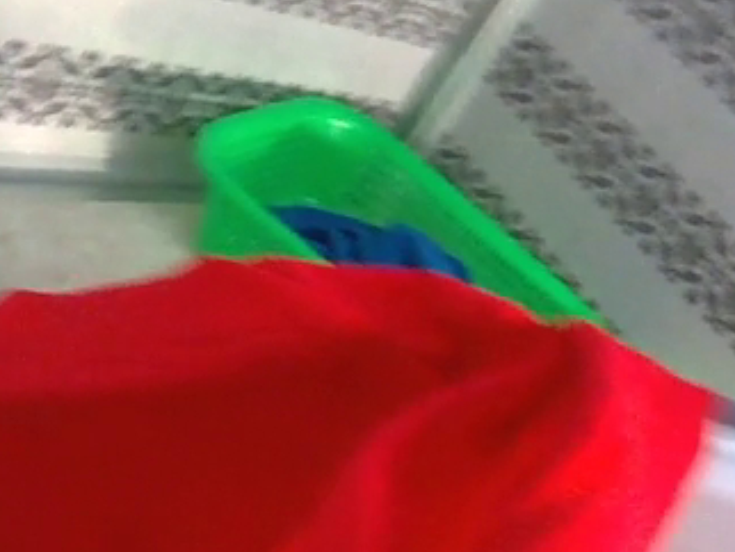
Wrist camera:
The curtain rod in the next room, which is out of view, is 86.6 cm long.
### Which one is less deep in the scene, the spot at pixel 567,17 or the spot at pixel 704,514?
The spot at pixel 704,514

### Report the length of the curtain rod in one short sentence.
The curtain rod is 86.6 cm long.

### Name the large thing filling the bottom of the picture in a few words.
A red cloth

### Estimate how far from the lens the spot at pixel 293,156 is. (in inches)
33 inches

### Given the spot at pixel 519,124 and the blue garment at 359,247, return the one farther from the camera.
The spot at pixel 519,124

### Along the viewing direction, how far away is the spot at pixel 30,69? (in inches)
26 inches

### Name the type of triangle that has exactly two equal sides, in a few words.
An isosceles triangle

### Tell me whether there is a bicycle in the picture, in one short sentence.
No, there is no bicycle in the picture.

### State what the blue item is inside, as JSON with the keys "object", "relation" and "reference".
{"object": "blue item", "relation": "in", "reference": "green container"}

